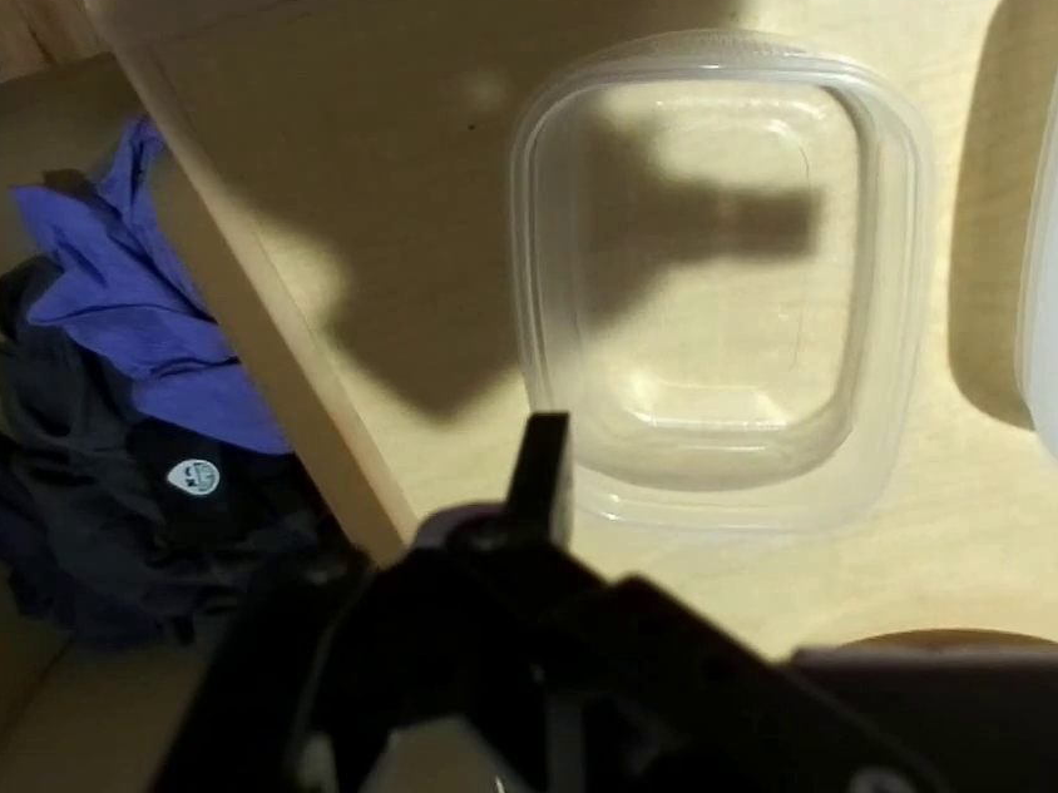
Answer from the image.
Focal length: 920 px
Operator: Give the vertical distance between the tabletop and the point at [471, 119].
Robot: 0.0 centimeters.
